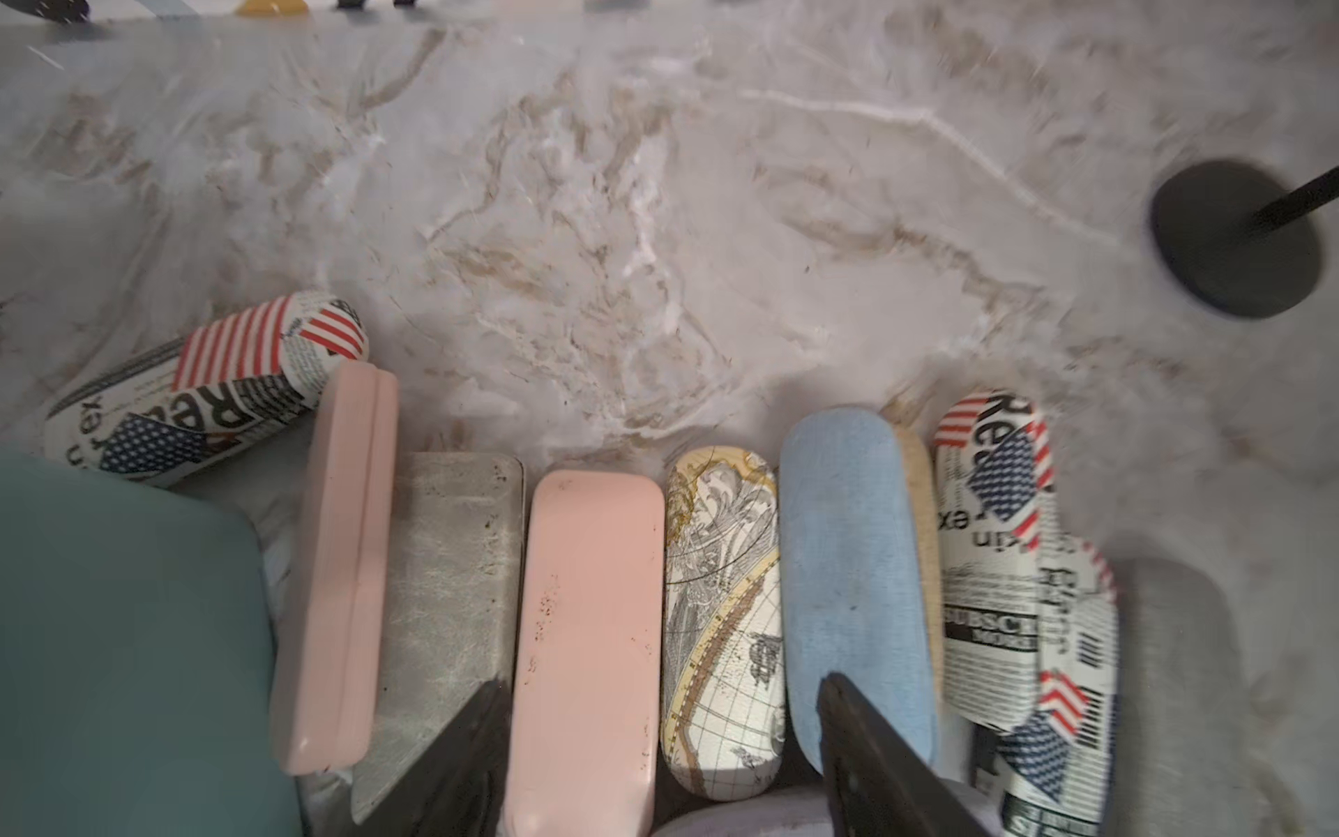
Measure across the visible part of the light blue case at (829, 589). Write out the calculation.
True size ≈ 6.0 cm
Edges: (781, 594), (919, 582)
Size in pixels = √((919 - 781)² + (594 - 582)²) = 139 px
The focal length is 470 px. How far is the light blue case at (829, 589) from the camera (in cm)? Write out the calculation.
Depth = focal length × true size / size in pixels = 470 × 6.0 / 139 = 20.3 cm
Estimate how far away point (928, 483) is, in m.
0.246
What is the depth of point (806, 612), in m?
0.218
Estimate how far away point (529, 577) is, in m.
0.230
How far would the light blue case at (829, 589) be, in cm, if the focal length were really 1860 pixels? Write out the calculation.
Depth = focal length × true size / size in pixels = 1860 × 6.0 / 139 = 80.3 cm
